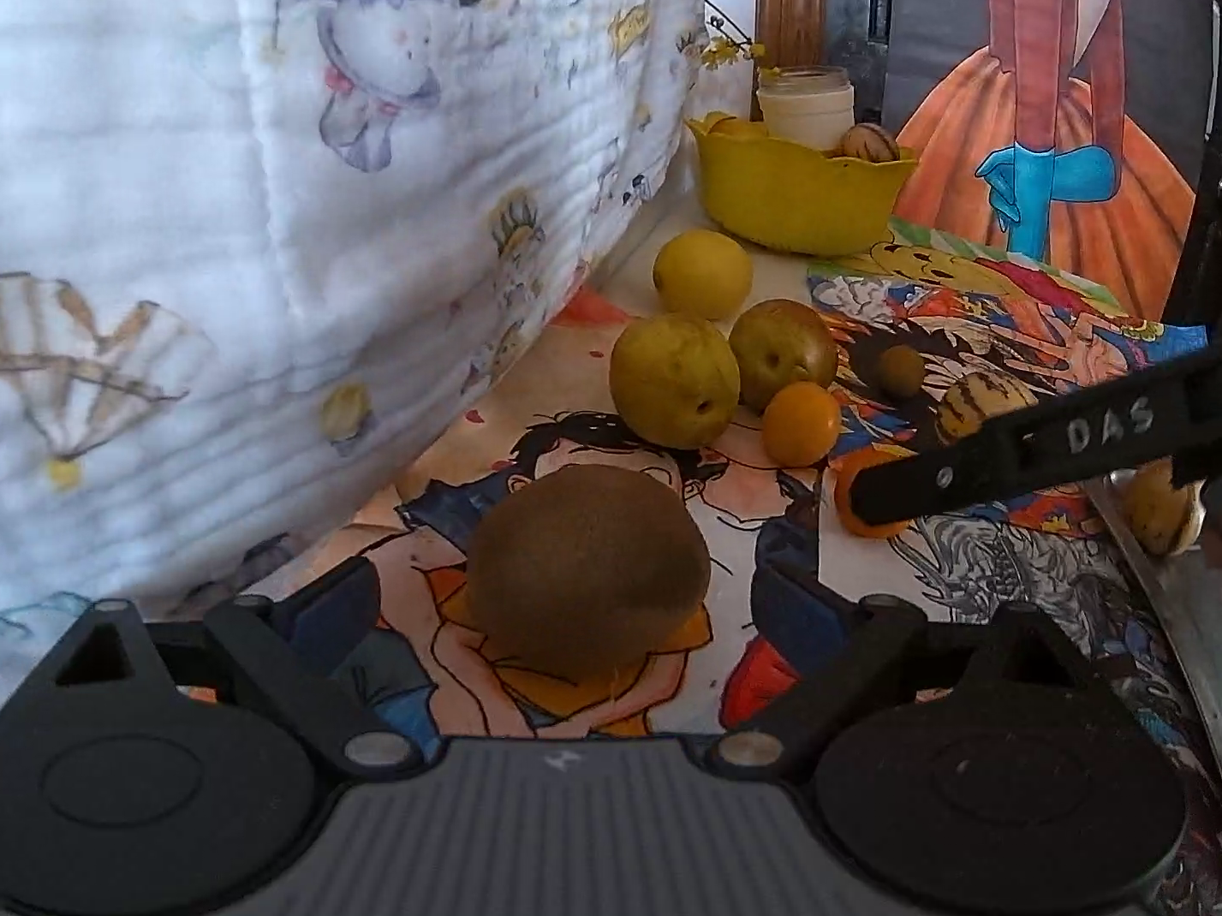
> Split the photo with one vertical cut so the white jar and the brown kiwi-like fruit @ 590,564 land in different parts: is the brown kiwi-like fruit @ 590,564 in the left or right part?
left
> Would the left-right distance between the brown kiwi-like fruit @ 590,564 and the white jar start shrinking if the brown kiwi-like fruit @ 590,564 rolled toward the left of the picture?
no
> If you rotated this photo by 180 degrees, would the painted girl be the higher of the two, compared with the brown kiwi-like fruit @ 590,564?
no
